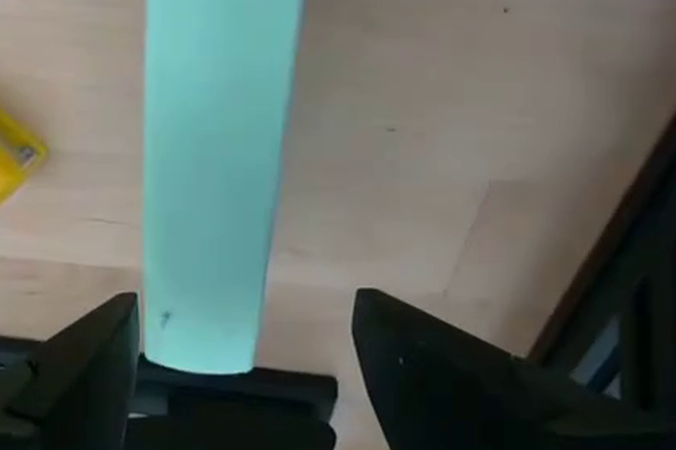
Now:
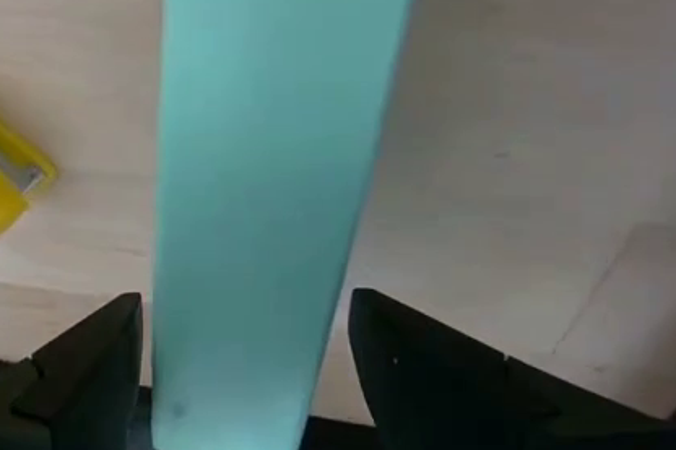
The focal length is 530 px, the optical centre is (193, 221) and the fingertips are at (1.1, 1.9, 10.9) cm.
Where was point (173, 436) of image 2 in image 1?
[160, 340]
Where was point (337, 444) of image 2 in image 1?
[287, 388]
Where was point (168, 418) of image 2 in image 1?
[156, 322]
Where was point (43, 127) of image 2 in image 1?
[37, 115]
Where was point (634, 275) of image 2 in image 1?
[497, 223]
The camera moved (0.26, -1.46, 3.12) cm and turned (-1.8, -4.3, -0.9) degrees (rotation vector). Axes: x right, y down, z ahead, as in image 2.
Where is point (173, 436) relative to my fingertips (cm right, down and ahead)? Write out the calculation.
Match in image 1: (160, 340)
Lens distortion: small
Without the rotation = (160, 340) rotated by (1.8, 4.3, 0.9) degrees = (198, 322)
Parallax in y = 322 - 436 = -114 px
Pixels from centre = 322 - 221 = 101 px
Depth = (focal length * move down - pixels from centre * move ahead) / parallax = (530 * (-1.46) - 101 * 3.12) / (-114) = (-773.8 - 315.12) / (-114) = -1088.92 / (-114) = 9.6 cm
Right of the camera = (x - centre x) * depth / focal length = (173 - 193) * 9.6 / 530 = -0.4 cm
Down from the camera = (y - centre y) * depth / focal length = (436 - 221) * 9.6 / 530 = 3.9 cm
From the fingertips = (right, down, depth) - fingertips = (-0.4, 3.9, 9.6) - (1.1, 1.9, 10.9) = (-1.5, 2.0, -1.3) cm
Is that point where the fingertips would close? maybe
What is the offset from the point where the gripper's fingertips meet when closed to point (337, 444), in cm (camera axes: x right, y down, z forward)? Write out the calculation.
Match in image 1: (287, 388)
Lens distortion: small
Without the rotation = (287, 388) rotated by (1.8, 4.3, 0.9) degrees = (325, 374)
Parallax in y = 374 - 444 = -70 px
Pixels from centre = 374 - 221 = 153 px
Depth = (focal length * move down - pixels from centre * move ahead) / parallax = (530 * (-1.46) - 153 * 3.12) / (-70) = (-773.8 - 477.36) / (-70) = -1251.16 / (-70) = 17.9 cm
Right of the camera = (x - centre x) * depth / focal length = (337 - 193) * 17.9 / 530 = 4.9 cm
Down from the camera = (y - centre y) * depth / focal length = (444 - 221) * 17.9 / 530 = 7.5 cm
From the fingertips = (right, down, depth) - fingertips = (4.9, 7.5, 17.9) - (1.1, 1.9, 10.9) = (3.8, 5.6, 7.0) cm
Is that point where the fingertips would close? no
